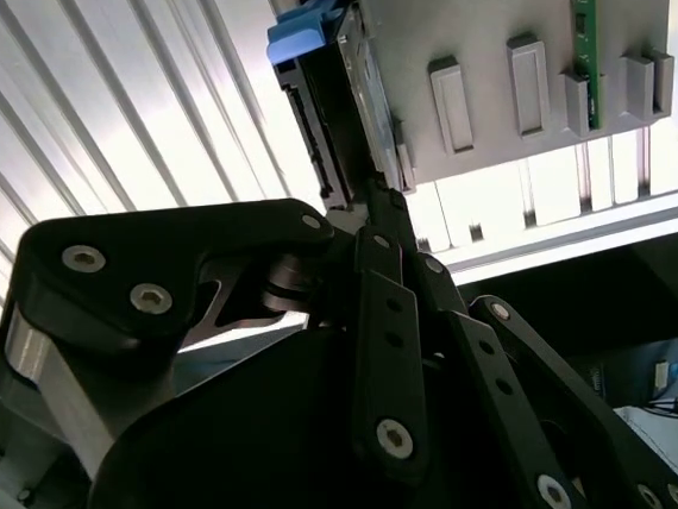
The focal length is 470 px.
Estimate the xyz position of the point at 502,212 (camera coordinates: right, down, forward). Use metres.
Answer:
(0.119, -0.031, 0.340)

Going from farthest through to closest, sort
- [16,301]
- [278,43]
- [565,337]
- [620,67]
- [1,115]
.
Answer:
[565,337]
[1,115]
[620,67]
[278,43]
[16,301]

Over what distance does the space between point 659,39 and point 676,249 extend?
1198 millimetres

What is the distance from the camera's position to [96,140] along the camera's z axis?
0.32 meters

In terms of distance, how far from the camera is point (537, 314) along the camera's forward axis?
1.20 metres

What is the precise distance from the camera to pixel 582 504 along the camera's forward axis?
66mm

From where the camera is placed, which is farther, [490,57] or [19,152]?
[19,152]

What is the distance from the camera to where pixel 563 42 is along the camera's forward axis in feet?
0.87

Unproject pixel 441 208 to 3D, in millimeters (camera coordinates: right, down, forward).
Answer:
(75, -33, 341)

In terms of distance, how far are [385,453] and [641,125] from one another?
315 millimetres

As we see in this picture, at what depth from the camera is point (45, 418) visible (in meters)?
0.09

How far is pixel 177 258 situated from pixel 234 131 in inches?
9.78

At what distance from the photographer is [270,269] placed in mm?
108

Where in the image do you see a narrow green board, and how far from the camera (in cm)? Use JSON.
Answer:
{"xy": [585, 29], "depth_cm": 24.8}

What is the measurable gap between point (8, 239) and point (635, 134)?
0.47 m

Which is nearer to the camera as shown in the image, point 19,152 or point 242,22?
point 242,22

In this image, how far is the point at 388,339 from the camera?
0.09 metres

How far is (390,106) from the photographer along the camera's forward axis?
0.29 meters
